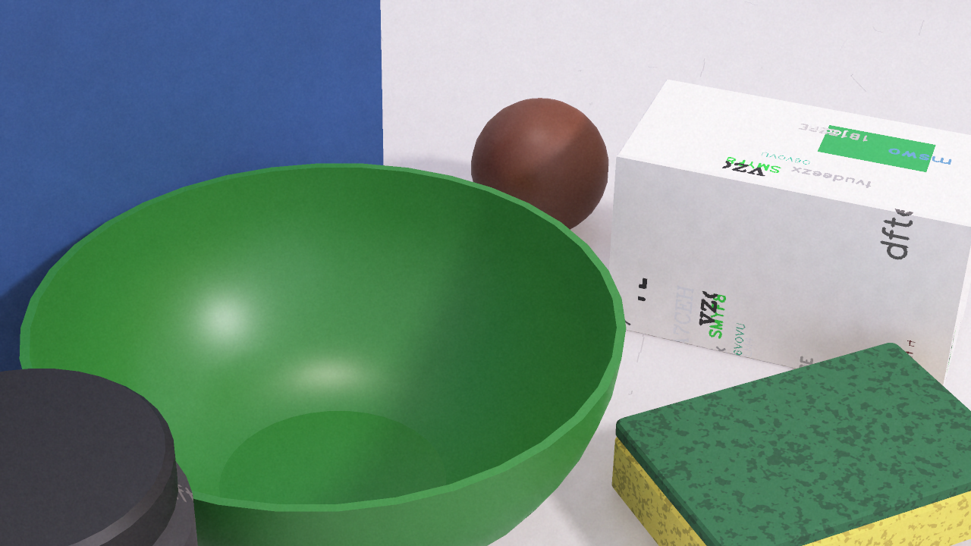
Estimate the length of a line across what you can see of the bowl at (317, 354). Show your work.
Actual size ≈ 18.4 cm
Endpoints: (20, 354), (621, 354)
Size in the image = 621 − 20 = 601 px
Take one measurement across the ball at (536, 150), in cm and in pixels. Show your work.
Actual size ≈ 5.4 cm
Endpoints: (485, 125), (605, 184)
Size in the image = √((605 − 485)² + (184 − 125)²) = 134 px
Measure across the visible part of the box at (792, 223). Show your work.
Actual size ≈ 9.8 cm
Endpoints: (767, 361), (814, 106)
Size in the image = √((814 − 767)² + (361 − 106)²) = 259 px
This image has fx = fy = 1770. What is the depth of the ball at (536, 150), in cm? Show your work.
Depth = focal length × actual size ÷ size in the image = 1770 × 5.4 ÷ 134 = 71.3 cm
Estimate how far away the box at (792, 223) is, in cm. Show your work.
Depth = focal length × actual size ÷ size in the image = 1770 × 9.8 ÷ 259 = 67.0 cm
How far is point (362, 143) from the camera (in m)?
0.680
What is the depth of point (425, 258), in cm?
64.2
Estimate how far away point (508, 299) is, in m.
0.626
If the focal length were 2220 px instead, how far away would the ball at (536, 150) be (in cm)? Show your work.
Depth = focal length × actual size ÷ size in the image = 2220 × 5.4 ÷ 134 = 89.5 cm
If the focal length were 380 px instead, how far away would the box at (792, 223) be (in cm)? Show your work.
Depth = focal length × actual size ÷ size in the image = 380 × 9.8 ÷ 259 = 14.4 cm
